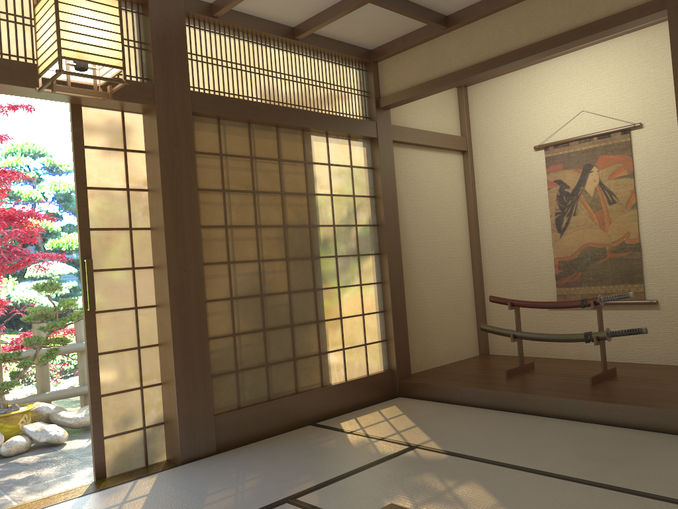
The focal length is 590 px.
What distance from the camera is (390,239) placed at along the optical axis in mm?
5091

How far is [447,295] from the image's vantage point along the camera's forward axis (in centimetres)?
571

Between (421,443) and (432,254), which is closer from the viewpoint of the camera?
(421,443)

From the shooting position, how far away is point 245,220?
4178mm

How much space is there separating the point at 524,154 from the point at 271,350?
10.3 ft

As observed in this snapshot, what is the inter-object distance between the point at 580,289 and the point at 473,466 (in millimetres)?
2693

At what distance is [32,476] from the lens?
3.93 metres

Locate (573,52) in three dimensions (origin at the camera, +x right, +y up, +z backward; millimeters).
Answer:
(2100, 1810, -5254)

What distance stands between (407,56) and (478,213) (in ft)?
6.18

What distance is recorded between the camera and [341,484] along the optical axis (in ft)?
10.0

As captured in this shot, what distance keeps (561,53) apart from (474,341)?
2845 millimetres

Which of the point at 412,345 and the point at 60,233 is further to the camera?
the point at 60,233

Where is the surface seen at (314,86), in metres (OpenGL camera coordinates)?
(-0.20, 1.35, -4.73)

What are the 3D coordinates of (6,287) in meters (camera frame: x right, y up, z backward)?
(-4.95, -0.49, -8.76)

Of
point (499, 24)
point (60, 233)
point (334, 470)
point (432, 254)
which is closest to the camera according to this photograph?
point (334, 470)

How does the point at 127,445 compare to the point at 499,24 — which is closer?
the point at 127,445

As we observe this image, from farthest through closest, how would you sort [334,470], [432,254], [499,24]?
[432,254] > [499,24] > [334,470]

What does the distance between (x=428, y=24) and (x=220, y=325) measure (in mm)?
2826

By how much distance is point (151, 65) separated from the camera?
369 cm

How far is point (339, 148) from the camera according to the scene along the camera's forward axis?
488 cm

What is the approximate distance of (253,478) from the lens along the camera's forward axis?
128 inches

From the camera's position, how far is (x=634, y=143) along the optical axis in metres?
4.91

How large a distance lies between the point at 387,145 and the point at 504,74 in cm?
157
